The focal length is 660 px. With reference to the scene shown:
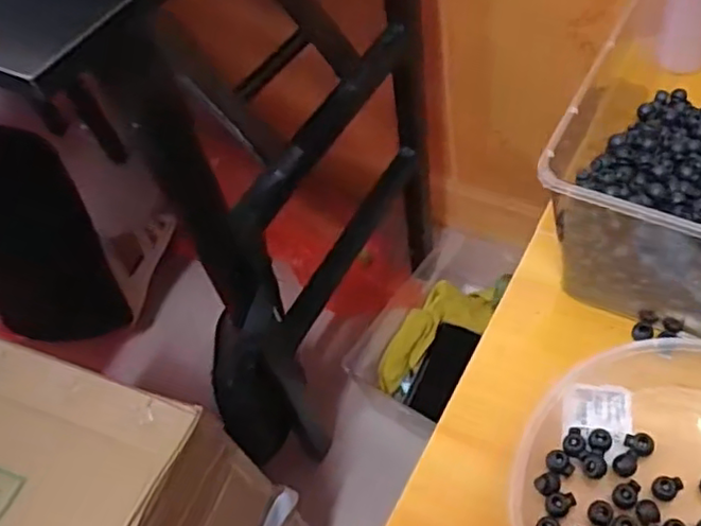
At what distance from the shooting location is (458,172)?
1064 millimetres

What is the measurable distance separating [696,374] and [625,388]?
0.173 ft

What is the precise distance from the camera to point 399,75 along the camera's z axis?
2.608 ft

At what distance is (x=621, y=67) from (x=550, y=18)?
0.436 feet

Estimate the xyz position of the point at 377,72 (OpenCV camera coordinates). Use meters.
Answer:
(0.033, -0.198, 0.691)

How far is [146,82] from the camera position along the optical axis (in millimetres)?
440

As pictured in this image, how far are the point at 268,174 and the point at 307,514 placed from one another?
52.7 centimetres

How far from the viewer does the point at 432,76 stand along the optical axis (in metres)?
0.922

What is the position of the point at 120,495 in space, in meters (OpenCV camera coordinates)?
(-0.156, 0.164, 0.497)

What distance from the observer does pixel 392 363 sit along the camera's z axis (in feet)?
3.237

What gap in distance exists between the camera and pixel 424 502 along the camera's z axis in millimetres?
440

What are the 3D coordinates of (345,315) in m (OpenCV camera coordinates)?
(0.001, 0.087, 1.119)

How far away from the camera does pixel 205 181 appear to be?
54.1cm

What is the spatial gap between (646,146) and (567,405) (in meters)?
0.225

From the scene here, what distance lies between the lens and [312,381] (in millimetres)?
1086

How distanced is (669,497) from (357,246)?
497mm

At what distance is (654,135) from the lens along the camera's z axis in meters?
0.518
